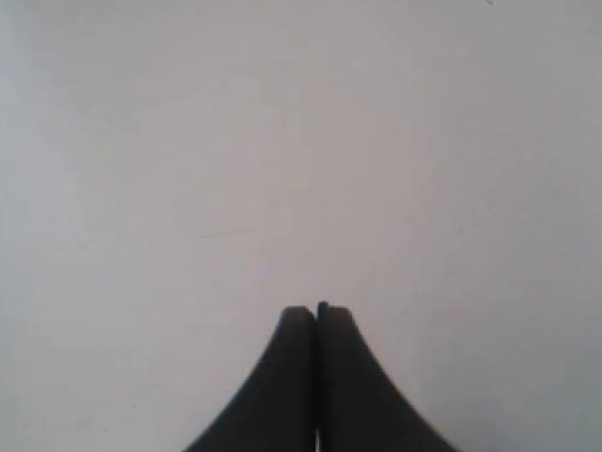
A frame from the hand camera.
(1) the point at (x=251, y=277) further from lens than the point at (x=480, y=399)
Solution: yes
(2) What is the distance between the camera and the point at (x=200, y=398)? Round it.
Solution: 23 cm
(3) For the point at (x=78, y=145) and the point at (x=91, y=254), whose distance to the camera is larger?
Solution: the point at (x=78, y=145)
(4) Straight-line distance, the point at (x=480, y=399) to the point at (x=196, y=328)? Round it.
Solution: 11 cm
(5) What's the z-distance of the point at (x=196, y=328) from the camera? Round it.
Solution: 25 cm
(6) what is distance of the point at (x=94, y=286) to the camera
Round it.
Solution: 27 cm
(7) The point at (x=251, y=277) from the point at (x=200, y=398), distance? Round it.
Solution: 6 cm
